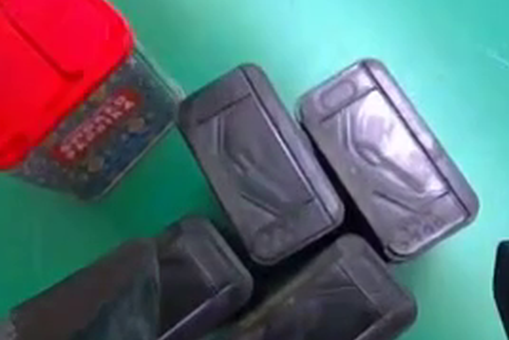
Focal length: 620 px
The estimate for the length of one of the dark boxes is 0.057 meters.
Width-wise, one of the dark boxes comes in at 0.032 meters.
